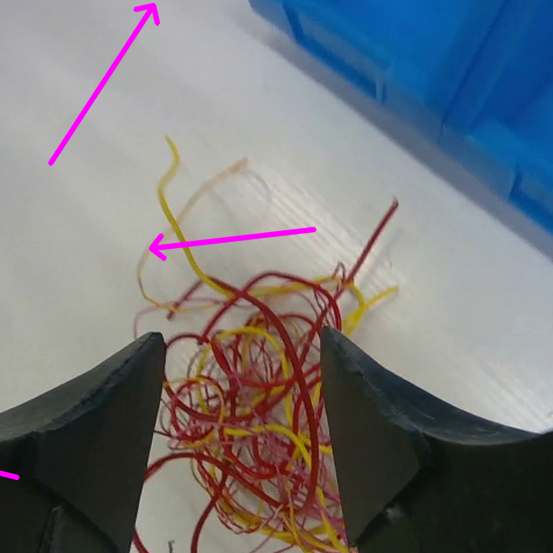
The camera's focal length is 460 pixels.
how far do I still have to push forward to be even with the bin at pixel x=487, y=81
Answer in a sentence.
I'd say 4.4 inches.
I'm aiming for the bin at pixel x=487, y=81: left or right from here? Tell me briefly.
My answer: right.
